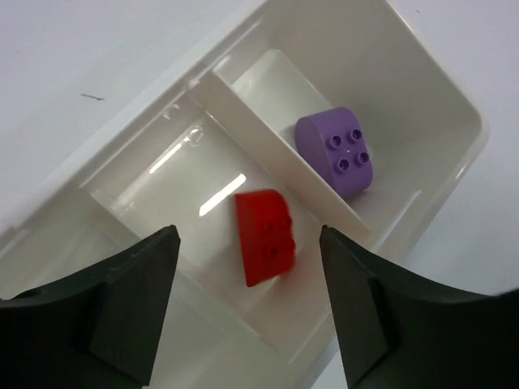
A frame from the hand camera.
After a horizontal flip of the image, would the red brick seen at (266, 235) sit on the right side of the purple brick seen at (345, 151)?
Yes

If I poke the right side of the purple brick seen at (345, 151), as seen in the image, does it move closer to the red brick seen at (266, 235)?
Yes

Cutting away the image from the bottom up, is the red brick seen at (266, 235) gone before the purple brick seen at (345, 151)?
Yes

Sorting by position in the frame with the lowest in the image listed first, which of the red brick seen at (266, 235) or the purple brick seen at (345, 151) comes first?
The red brick

